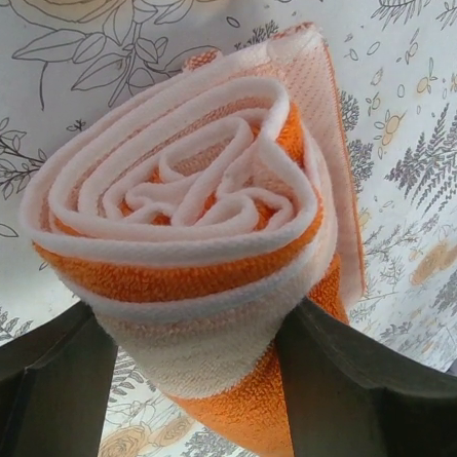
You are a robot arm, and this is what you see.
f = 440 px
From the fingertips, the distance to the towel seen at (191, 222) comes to 4.5 centimetres.
